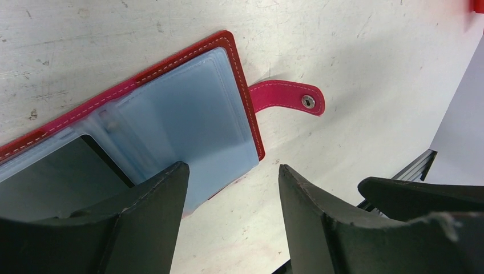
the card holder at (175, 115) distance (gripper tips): 1.8 inches
